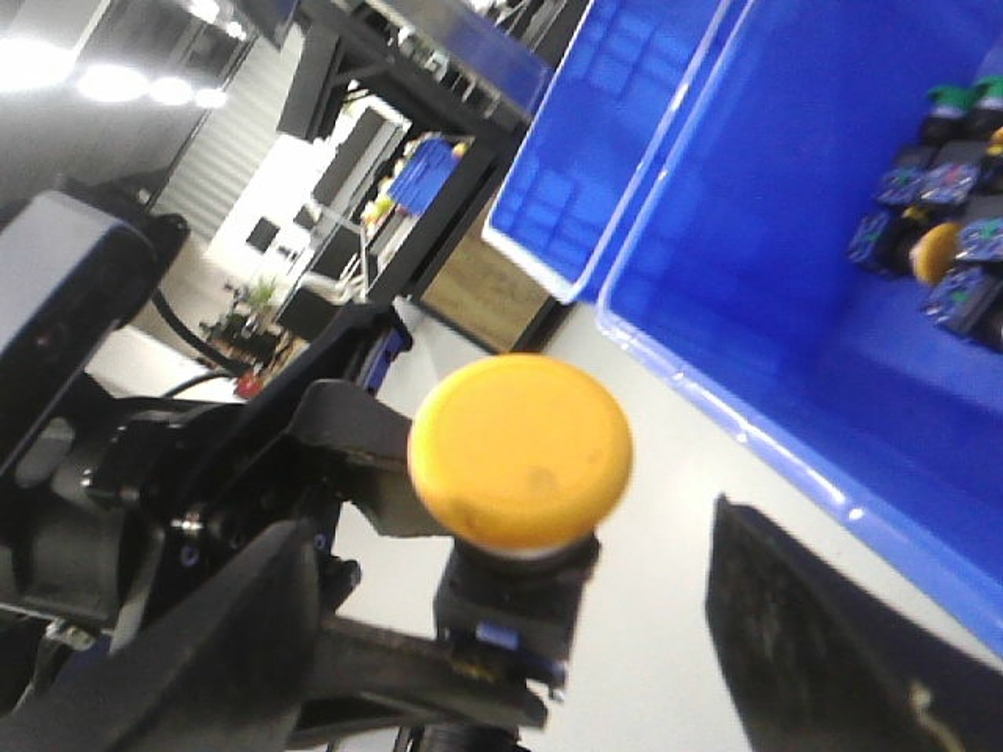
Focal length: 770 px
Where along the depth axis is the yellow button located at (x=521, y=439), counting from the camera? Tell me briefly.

From the viewpoint of this photo, the yellow button located at (x=521, y=439) is 5.1 inches away.

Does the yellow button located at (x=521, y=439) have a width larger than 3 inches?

no

